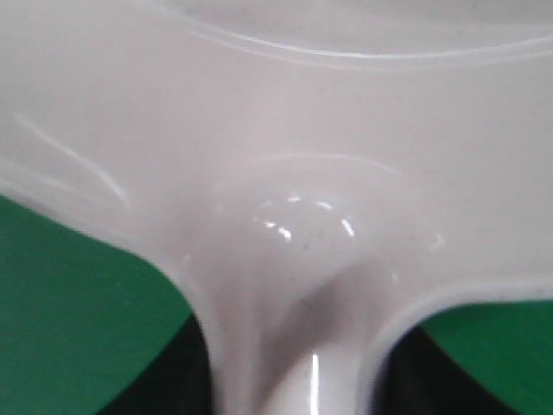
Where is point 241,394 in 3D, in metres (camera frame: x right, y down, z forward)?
(-0.006, 0.034, 0.106)

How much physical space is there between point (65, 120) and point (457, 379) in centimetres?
8.5

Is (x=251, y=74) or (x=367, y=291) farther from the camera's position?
(x=251, y=74)

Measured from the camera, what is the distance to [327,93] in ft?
0.420

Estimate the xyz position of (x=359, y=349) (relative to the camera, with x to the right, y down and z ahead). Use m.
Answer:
(0.014, 0.025, 0.102)

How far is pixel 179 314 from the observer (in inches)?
7.06

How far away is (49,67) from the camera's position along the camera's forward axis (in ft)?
0.376

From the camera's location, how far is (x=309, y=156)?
0.397 ft

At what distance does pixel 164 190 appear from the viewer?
0.116m

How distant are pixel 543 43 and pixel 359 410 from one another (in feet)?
0.257

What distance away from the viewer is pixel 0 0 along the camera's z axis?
0.114 meters

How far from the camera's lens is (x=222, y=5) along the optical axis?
12.5cm

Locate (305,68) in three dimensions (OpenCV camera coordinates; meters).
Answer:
(0.007, -0.032, 0.134)

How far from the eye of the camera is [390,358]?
0.101 metres

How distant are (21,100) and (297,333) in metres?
0.069

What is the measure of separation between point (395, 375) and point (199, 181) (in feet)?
0.172

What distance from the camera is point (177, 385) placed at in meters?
0.088

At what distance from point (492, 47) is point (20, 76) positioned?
93 millimetres
